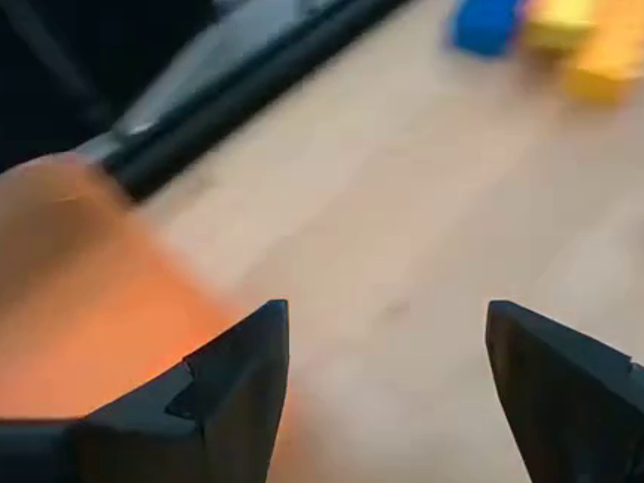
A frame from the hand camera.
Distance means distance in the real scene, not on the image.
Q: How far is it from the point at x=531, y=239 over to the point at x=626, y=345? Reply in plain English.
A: Close to 5.6 centimeters.
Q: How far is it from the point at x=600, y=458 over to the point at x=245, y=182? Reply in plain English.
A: Close to 19.7 centimeters.
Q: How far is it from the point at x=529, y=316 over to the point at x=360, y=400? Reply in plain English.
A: Close to 10.5 centimeters.
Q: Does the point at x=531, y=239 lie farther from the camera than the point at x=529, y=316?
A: yes
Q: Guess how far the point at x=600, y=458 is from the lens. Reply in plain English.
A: Looks like 6.4 centimeters.
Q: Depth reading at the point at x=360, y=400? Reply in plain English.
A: Maybe 18.4 centimeters.
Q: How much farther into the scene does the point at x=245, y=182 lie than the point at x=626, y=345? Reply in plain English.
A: Around 5.5 centimeters deeper.
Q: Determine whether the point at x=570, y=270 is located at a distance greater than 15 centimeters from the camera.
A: yes
